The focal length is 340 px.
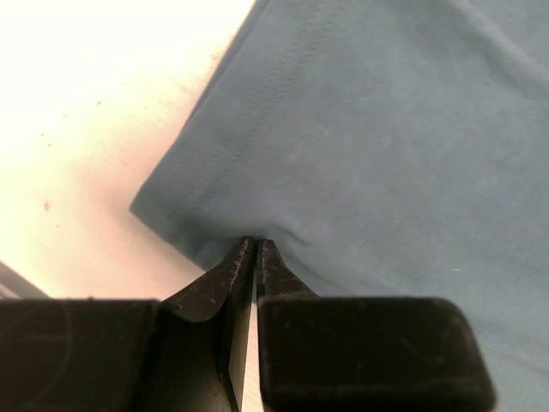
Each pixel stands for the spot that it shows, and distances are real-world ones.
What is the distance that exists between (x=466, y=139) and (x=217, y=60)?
10.3cm

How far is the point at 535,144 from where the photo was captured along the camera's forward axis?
0.126 meters

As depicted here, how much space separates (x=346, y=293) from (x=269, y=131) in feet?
0.267

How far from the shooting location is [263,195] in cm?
14.7

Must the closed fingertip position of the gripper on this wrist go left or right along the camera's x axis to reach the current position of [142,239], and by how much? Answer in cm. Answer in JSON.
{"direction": "left", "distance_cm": 5.5}

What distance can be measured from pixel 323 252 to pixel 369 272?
22mm

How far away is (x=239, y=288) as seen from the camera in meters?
0.102

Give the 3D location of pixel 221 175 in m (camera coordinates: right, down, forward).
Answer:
(-0.020, -0.015, 0.147)

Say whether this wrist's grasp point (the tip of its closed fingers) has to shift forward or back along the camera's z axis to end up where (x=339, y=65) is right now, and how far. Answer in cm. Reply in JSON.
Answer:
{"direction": "back", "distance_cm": 2.0}

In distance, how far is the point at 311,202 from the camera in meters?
0.146

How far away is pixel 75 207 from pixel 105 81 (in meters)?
0.062

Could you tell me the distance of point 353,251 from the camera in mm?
149

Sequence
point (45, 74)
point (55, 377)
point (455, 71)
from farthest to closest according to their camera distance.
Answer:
point (45, 74) → point (455, 71) → point (55, 377)

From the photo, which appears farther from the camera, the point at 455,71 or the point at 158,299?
the point at 158,299

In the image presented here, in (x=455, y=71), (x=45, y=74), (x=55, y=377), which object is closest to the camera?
(x=55, y=377)

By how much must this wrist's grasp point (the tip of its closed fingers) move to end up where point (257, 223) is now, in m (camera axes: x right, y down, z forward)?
(0.001, -0.010, 0.002)

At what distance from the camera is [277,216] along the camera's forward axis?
0.149 metres

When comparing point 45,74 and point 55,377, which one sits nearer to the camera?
point 55,377

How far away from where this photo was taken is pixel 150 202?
15.6cm

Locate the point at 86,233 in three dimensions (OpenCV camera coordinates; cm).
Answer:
(-9.1, 1.2, 16.7)

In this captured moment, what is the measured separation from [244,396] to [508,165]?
166mm

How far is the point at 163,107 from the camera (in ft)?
0.473

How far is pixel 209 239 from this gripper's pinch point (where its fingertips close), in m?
0.024

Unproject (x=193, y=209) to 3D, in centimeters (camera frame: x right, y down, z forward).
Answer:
(-3.4, 0.0, 15.3)

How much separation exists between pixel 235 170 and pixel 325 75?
0.053 metres

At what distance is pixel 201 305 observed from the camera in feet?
0.249
